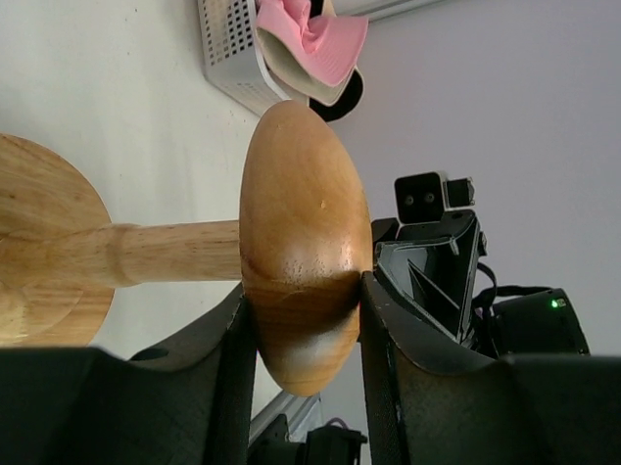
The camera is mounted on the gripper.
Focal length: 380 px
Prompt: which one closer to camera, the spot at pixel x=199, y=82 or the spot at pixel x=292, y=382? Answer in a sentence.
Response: Between the spot at pixel x=199, y=82 and the spot at pixel x=292, y=382, the one that comes first in depth is the spot at pixel x=292, y=382.

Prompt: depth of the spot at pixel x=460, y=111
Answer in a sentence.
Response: From the viewpoint of this photo, the spot at pixel x=460, y=111 is 759 millimetres away.

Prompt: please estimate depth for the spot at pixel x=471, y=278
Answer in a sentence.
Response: Looking through the camera, the spot at pixel x=471, y=278 is about 247 millimetres away.

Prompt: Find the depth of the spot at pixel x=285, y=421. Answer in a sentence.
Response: The z-distance from the camera to the spot at pixel x=285, y=421 is 624 millimetres.

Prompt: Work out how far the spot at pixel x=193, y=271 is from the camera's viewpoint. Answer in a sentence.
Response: The range from the camera to the spot at pixel x=193, y=271 is 175 millimetres.

